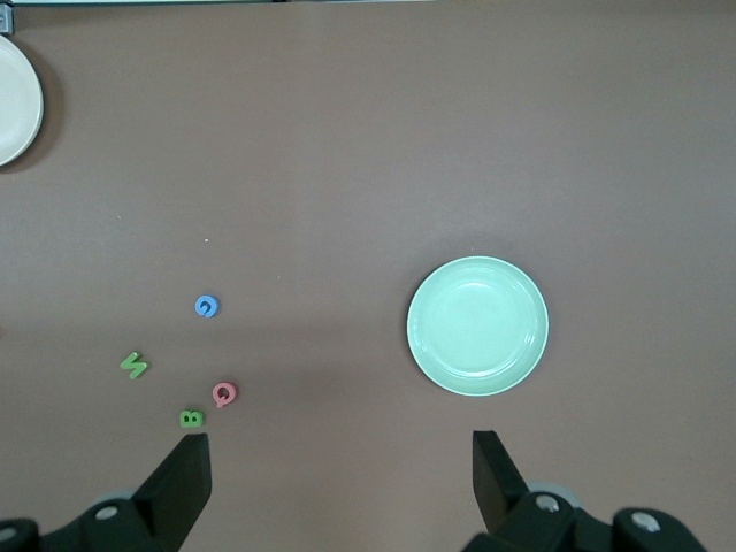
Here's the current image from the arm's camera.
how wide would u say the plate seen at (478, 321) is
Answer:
20 cm.
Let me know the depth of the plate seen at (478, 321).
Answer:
64 cm.
